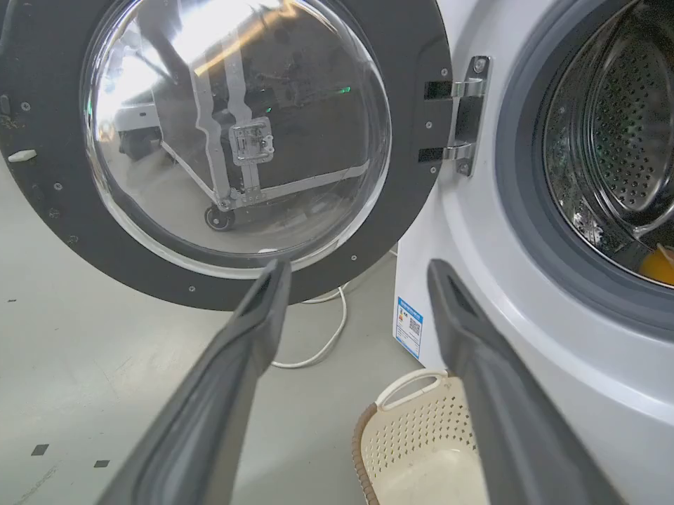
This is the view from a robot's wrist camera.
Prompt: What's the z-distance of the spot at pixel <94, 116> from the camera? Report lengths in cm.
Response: Roughly 31.7 cm from the viewpoint.

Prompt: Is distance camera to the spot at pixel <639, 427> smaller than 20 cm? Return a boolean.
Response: False

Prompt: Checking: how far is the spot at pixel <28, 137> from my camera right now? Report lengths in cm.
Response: 31.3 cm.

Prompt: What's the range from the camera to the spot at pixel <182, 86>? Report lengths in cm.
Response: Its depth is about 31.6 cm.

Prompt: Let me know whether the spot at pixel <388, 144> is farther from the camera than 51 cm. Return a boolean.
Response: False

